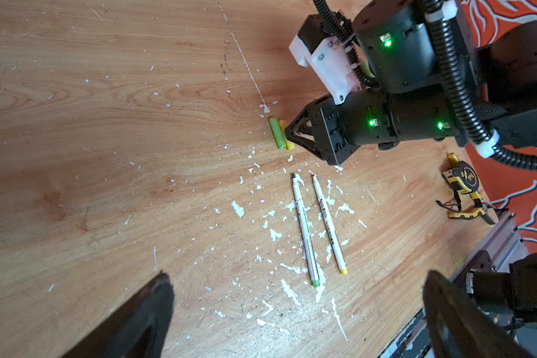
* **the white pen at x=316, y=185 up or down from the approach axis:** down
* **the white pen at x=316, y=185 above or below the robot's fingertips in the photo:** above
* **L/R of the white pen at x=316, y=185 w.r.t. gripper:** right
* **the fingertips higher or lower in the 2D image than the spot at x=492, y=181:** lower
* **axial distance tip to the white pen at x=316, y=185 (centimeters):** 24.1
